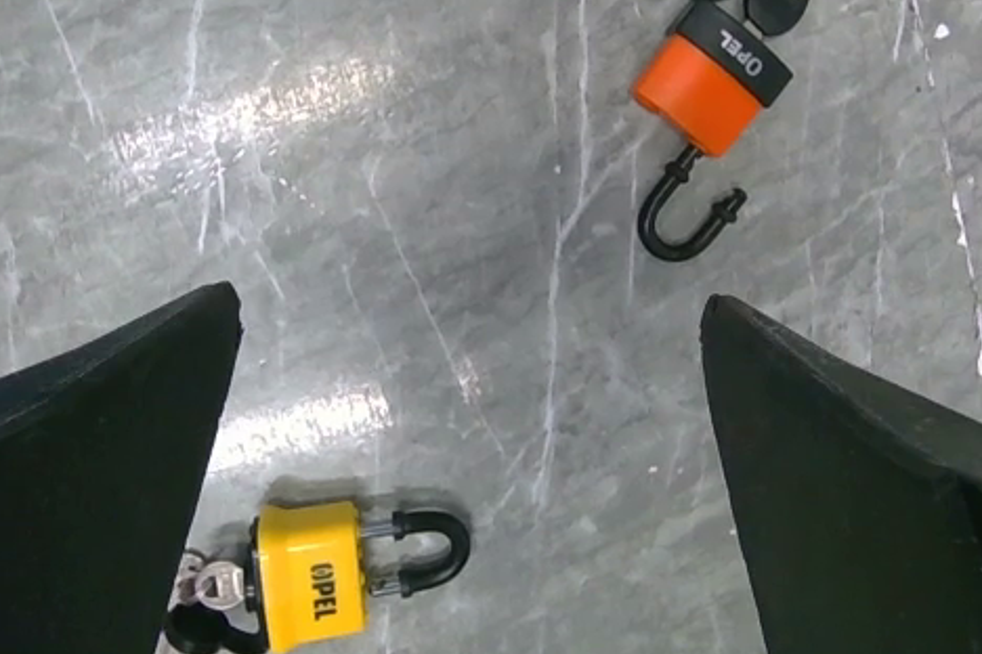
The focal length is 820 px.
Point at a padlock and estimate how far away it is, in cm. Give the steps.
Position in the image: (305, 583)
Endpoints: (312, 505), (320, 639)
Apparent size = √((320 − 312)² + (639 − 505)²) = 134 px
Real size ≈ 4.7 cm
Depth = focal length × real size / apparent size = 820 × 4.7 / 134 = 28.8 cm
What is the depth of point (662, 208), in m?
0.318
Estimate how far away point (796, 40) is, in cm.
31.8
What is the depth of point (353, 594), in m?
0.290
